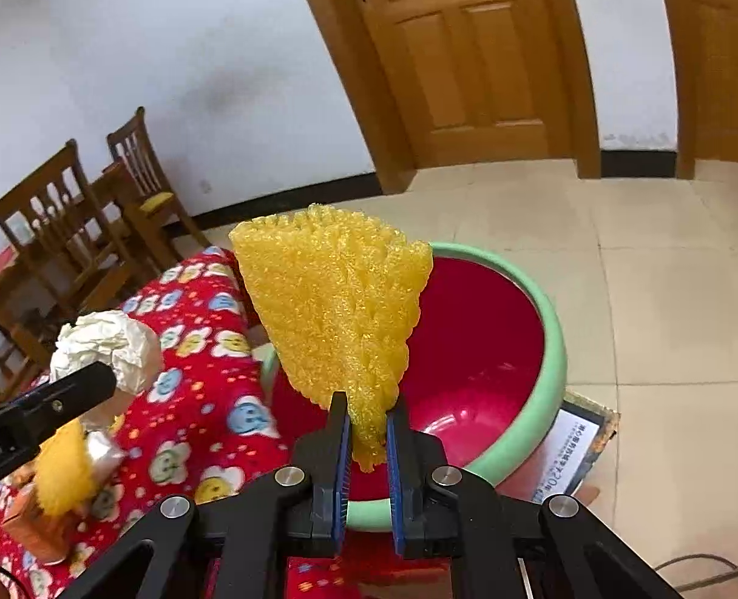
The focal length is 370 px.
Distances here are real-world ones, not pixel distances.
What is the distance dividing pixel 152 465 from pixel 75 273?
49.40 inches

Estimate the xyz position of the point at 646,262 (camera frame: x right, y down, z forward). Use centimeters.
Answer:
(81.4, -11.4, 87.9)

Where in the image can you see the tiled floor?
(714, 286)

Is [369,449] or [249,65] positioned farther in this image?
[249,65]

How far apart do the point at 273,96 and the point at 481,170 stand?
102.5cm

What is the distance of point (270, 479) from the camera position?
73 mm

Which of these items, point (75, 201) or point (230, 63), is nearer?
point (75, 201)

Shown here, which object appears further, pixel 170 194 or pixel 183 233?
pixel 183 233

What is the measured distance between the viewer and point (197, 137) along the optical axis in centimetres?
181.7

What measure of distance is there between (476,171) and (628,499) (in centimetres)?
147.1

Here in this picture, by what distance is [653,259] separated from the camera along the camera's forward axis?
34.52 inches

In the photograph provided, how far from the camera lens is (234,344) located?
0.29 meters

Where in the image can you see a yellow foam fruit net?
[335,316]

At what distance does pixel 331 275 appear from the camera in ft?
0.33

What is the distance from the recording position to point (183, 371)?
28.3cm

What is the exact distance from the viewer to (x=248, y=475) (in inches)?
7.40

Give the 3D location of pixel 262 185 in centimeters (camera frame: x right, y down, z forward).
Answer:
(-58.3, -62.8, 193.7)

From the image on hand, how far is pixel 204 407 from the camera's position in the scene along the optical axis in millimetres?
242

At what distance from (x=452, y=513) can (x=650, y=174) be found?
164.4 cm

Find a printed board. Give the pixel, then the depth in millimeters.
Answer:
[568,450], 374 millimeters
